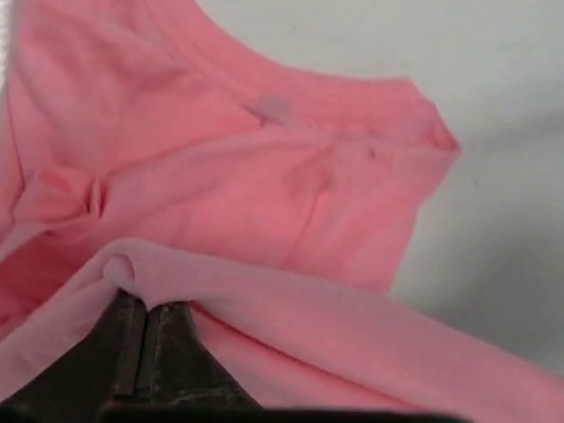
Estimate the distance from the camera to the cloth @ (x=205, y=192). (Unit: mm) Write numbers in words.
two hundred eighty-seven millimetres

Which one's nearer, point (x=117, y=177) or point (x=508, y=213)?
point (x=117, y=177)

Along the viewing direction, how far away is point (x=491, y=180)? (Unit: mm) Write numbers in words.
three hundred seventy-seven millimetres

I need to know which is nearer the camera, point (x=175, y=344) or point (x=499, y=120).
point (x=175, y=344)

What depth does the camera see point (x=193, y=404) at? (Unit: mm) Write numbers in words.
seventy-nine millimetres

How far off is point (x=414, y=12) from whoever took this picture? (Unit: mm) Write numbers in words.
three hundred thirty-four millimetres

